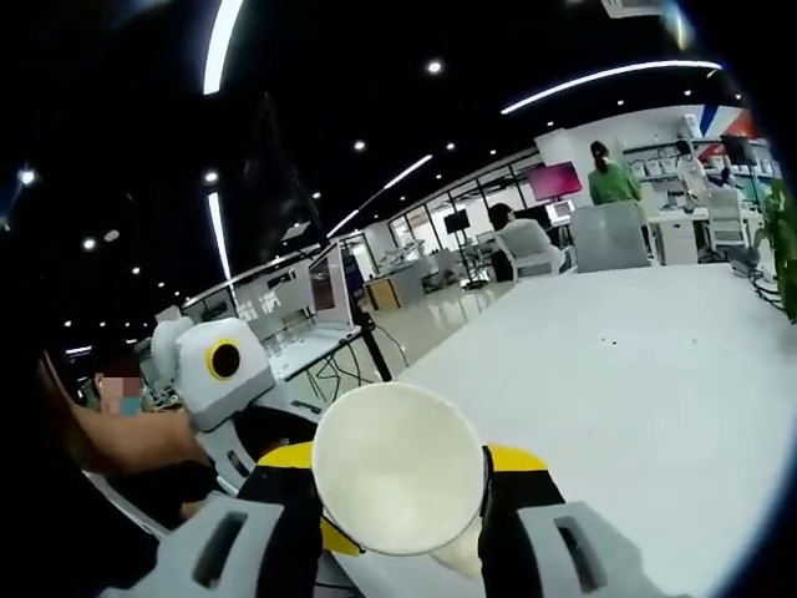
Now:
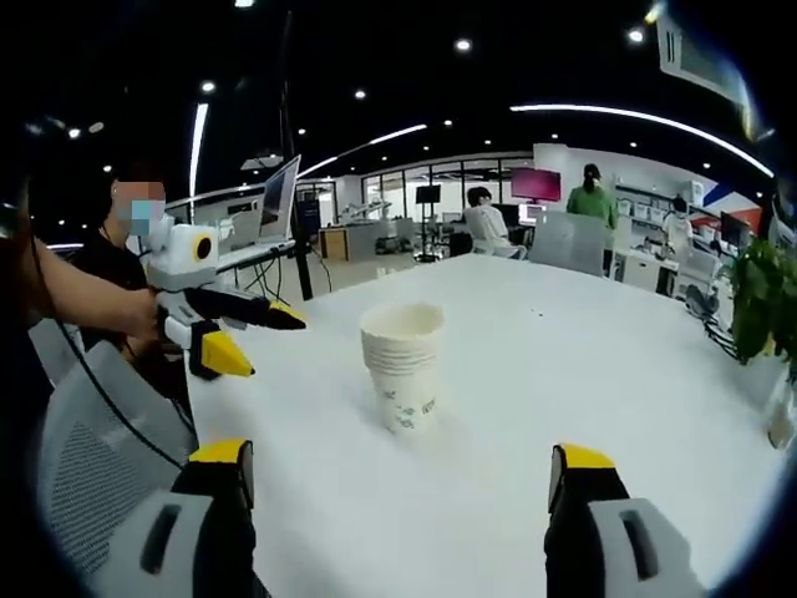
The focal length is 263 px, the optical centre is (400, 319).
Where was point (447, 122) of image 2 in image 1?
[450, 146]
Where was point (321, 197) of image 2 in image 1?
[355, 251]
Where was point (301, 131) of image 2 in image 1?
[316, 195]
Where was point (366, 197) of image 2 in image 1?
[398, 240]
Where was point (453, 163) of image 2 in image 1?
[469, 183]
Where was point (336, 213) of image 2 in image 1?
[375, 263]
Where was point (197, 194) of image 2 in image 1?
[234, 277]
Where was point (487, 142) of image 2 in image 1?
[493, 152]
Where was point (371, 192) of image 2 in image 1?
[402, 234]
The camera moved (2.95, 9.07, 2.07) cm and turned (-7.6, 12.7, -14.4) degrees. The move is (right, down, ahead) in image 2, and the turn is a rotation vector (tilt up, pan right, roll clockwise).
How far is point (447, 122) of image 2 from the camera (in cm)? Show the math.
In image 1: (450, 146)
Lens distortion: too large to triangulate
Depth ≈ 324.8 cm
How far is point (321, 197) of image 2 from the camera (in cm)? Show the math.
In image 1: (355, 251)
Lens distortion: too large to triangulate
Depth ≈ 491.6 cm
